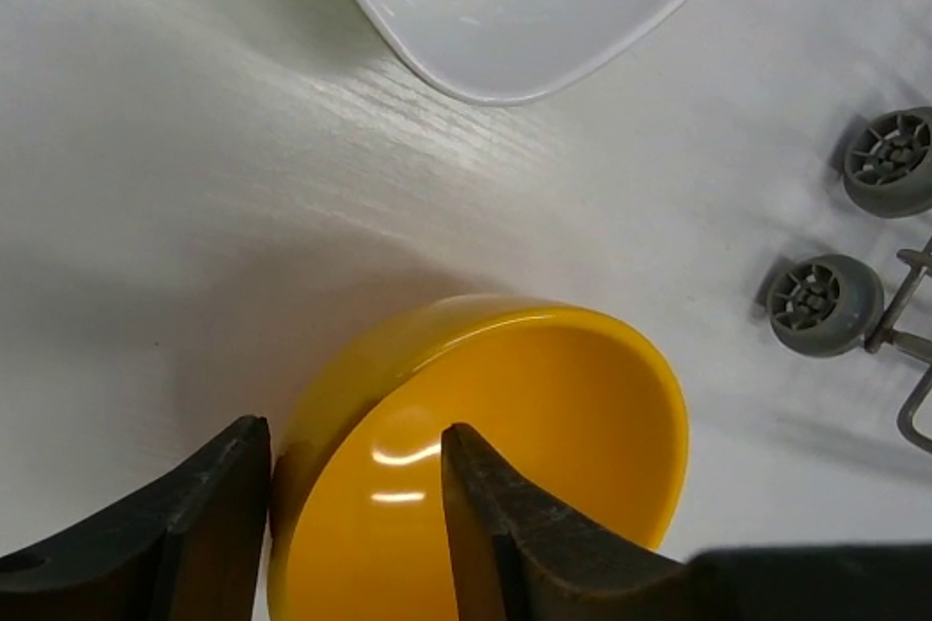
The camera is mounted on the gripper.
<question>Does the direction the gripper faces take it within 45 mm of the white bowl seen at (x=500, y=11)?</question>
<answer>No.</answer>
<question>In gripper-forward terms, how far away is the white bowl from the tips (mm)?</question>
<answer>Approximately 71 mm.</answer>
